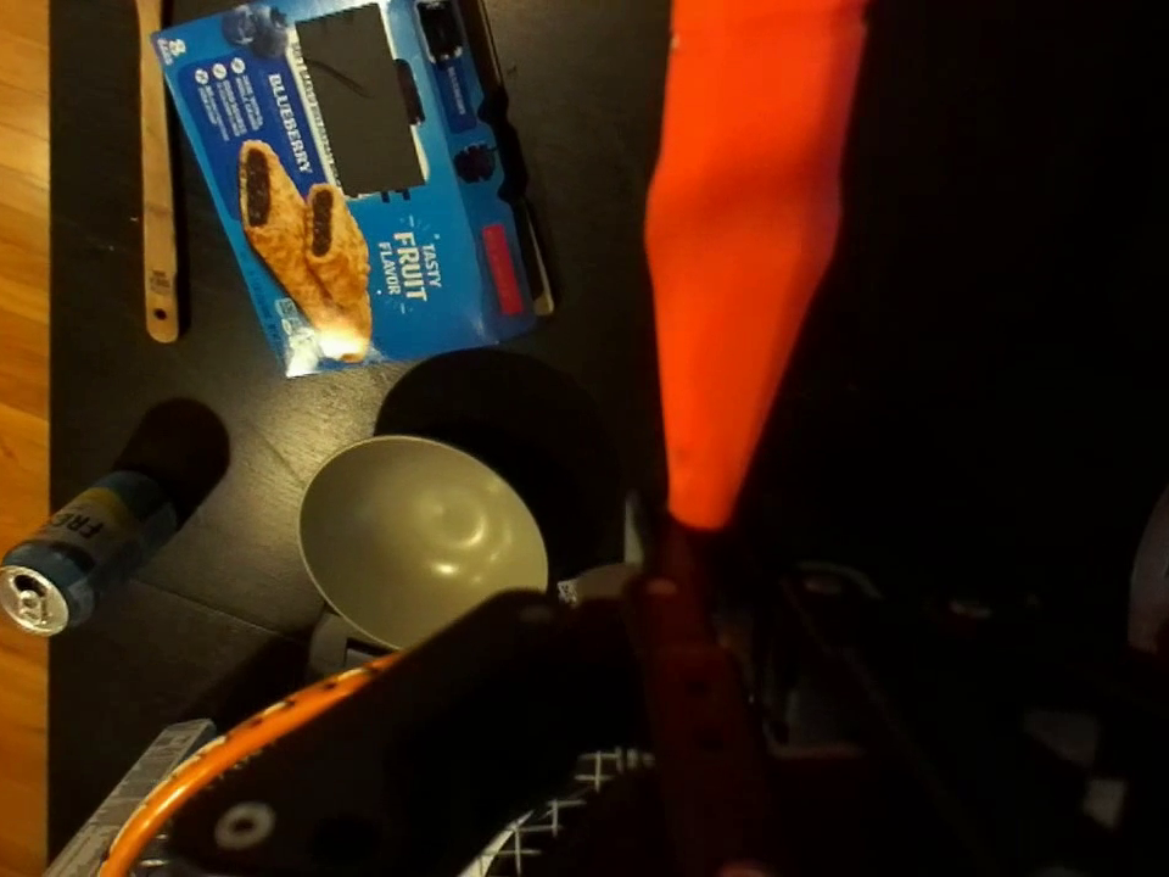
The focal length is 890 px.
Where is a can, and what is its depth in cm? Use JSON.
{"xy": [95, 535], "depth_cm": 59.6}
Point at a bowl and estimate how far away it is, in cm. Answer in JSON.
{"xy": [419, 535], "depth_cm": 61.1}
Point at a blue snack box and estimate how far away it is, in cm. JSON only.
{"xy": [358, 182], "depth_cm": 47.9}
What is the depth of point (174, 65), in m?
0.47
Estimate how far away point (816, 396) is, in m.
0.53
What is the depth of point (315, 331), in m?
0.53
